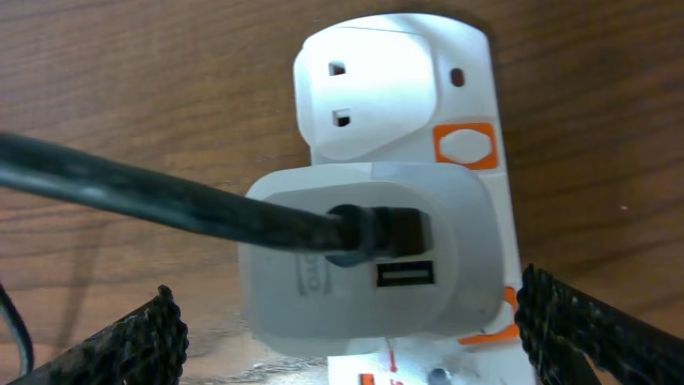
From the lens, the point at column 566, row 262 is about thirteen centimetres away.
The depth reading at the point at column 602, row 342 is seven centimetres.
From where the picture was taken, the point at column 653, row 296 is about twelve centimetres away.
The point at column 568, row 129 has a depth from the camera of thirteen centimetres.
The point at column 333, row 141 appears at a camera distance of twelve centimetres.
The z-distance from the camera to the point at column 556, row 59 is thirteen centimetres.
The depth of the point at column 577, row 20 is thirteen centimetres.
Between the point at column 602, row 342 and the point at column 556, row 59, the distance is eleven centimetres.
